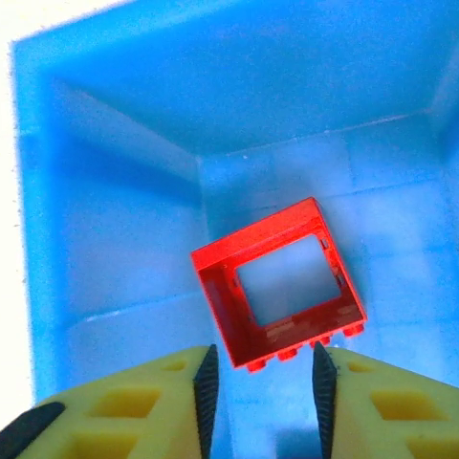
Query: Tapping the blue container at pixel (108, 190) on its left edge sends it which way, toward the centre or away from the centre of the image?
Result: toward the centre
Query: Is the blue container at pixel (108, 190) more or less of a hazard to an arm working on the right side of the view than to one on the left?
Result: less
